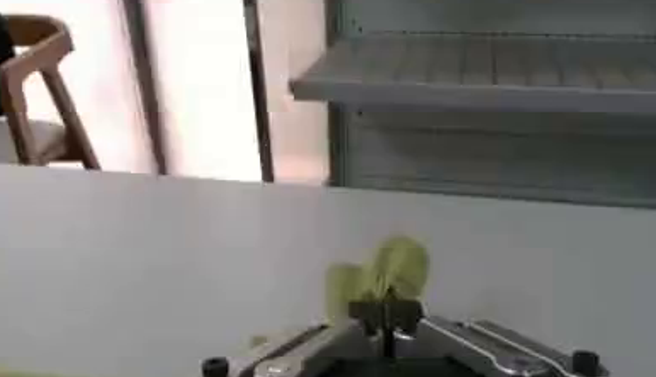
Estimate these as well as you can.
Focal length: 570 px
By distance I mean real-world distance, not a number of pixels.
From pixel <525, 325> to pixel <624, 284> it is 77 mm.
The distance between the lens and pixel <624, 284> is 326 mm.
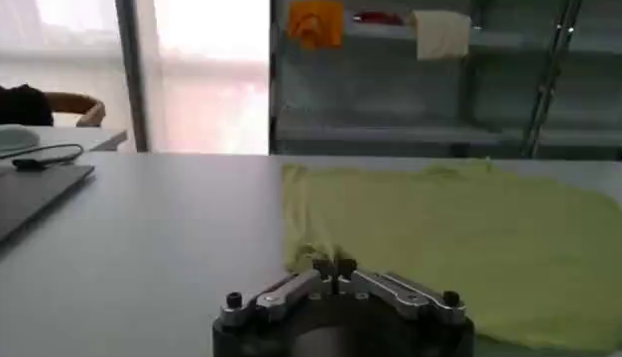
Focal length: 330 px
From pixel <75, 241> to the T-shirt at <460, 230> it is 437 mm.
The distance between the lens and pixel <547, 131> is 1430 mm.
